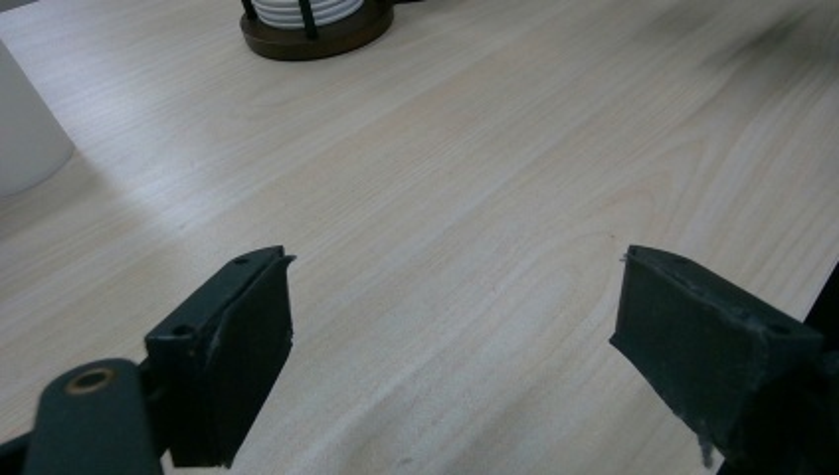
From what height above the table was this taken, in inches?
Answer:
5 inches
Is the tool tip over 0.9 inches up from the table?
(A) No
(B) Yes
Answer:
(B)
